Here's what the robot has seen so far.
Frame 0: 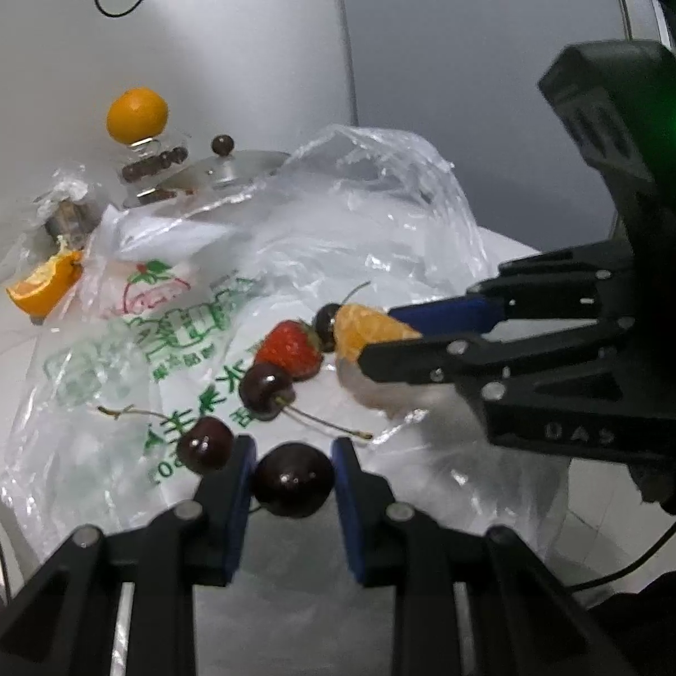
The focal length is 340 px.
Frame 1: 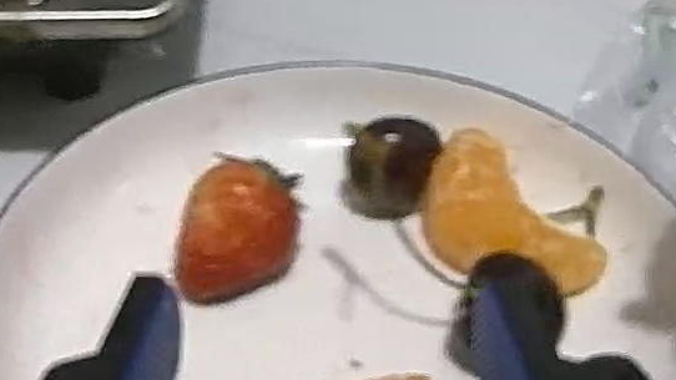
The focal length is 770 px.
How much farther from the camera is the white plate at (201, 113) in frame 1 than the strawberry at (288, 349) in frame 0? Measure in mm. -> 49
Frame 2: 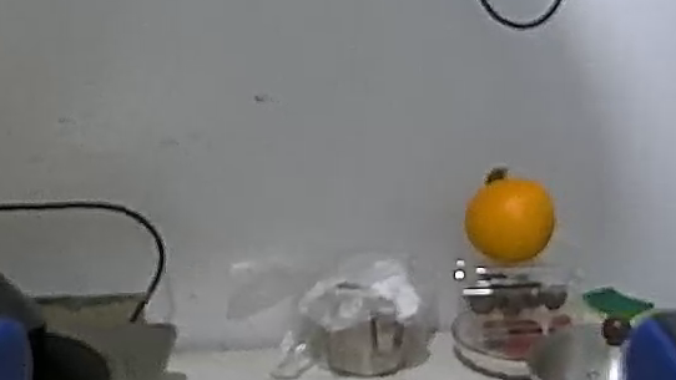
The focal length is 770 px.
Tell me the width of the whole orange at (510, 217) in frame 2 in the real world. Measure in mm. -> 97
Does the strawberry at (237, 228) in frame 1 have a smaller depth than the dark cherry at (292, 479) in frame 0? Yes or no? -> No
